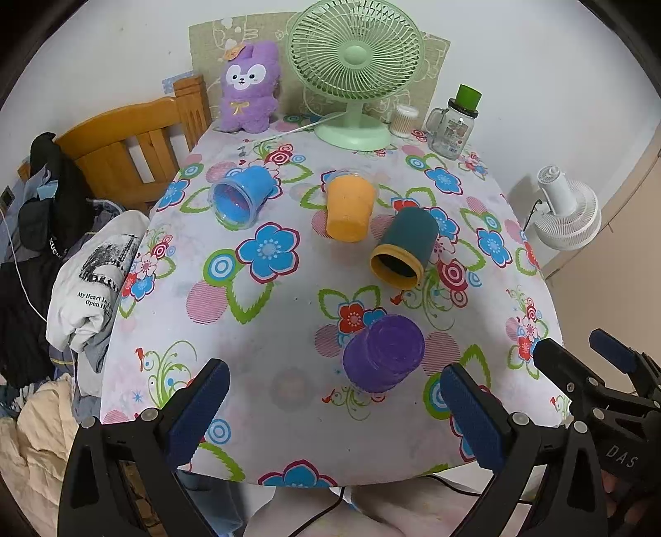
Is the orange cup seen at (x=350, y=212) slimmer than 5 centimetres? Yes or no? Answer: no
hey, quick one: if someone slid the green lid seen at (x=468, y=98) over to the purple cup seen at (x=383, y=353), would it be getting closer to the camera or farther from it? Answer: closer
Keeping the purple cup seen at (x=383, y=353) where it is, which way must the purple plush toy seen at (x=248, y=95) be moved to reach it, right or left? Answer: right
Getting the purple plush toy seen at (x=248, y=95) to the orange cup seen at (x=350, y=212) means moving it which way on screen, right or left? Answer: right
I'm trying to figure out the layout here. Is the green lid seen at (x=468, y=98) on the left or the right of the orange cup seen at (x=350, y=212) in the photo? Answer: right
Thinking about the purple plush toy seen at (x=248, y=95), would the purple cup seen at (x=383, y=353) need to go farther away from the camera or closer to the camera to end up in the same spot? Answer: farther
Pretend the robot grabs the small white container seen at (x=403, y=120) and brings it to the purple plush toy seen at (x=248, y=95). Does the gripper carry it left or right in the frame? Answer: left
